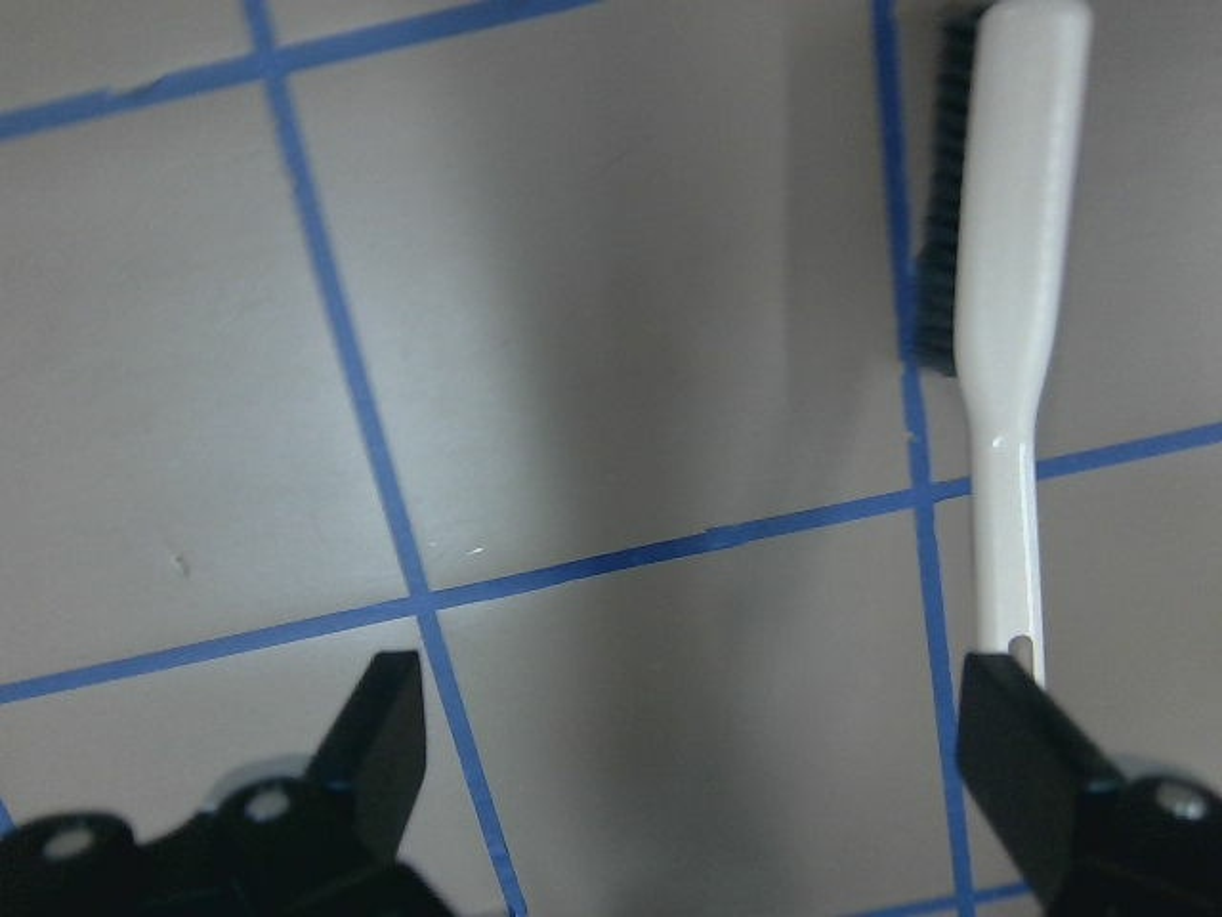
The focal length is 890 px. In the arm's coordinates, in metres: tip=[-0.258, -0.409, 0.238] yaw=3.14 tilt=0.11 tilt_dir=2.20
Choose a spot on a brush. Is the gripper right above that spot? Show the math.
Brush: at (1012, 77)
Where the gripper would land: (629, 384)
Offset right in the picture ≈ 0.132 m
Offset up in the picture ≈ 0.116 m
Picture right, in the arm's axes = (cos(yaw), sin(yaw)) = (cos(3.14), sin(3.14)) = (-1.000, 0.002)
Picture up, in the arm's axes = (-sin(yaw), cos(yaw)) = (-0.002, -1.000)
Move = offset right * picture right + offset up * picture up = 0.132 * (-1.000, 0.002) + 0.116 * (-0.002, -1.000) = (-0.132, -0.116) m
Target = tip + move = (-0.258, -0.409) + (-0.132, -0.116) = (-0.390, -0.525) m
Length of the move = sqrt((-0.132)^2 + (-0.116)^2) = 0.176 m
Lined up (within 0.02 m)? 0.176 >= 0.02, so no
